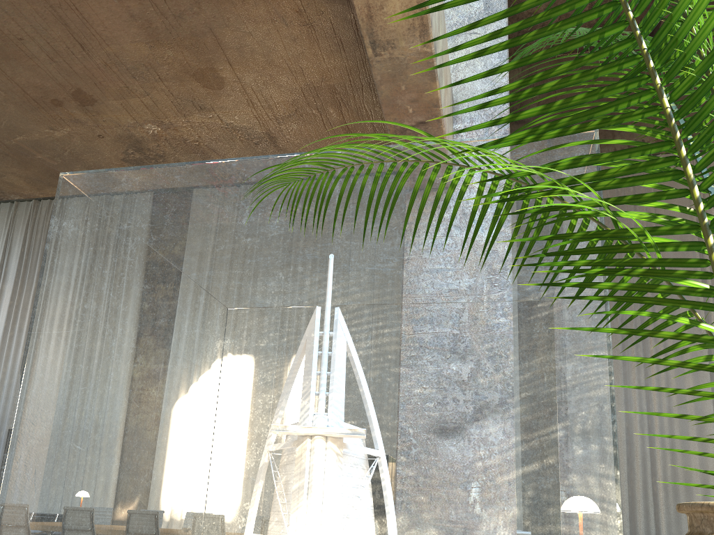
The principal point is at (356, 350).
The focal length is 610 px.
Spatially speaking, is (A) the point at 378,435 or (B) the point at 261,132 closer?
(B) the point at 261,132

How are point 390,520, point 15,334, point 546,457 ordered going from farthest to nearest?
1. point 546,457
2. point 390,520
3. point 15,334

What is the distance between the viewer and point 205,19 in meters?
3.60

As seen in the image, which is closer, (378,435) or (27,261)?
(27,261)

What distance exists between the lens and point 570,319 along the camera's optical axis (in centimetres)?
4756

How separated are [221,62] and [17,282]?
14.0m

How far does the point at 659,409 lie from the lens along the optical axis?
11.5m

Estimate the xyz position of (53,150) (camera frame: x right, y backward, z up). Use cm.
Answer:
(-249, -502, 164)

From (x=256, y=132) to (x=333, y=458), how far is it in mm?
33190

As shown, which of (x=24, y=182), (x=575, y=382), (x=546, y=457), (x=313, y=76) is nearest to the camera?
(x=313, y=76)

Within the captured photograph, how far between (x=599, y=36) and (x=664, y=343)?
12753 millimetres

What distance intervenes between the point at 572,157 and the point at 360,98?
4100 millimetres

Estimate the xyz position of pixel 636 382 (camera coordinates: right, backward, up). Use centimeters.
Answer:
(534, -1172, -62)

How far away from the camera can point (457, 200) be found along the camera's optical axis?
0.53 m

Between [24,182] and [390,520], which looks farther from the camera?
[390,520]

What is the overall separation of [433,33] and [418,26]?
134 mm

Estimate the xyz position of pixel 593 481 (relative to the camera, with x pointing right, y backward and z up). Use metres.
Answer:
(18.55, -48.16, -10.28)

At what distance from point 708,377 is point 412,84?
34.3ft

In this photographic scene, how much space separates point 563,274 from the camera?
47.7 meters

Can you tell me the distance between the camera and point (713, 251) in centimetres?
33

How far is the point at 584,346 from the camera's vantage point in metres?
50.2

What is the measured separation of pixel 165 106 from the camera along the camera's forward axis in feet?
14.4

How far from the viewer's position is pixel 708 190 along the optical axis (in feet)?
1.27
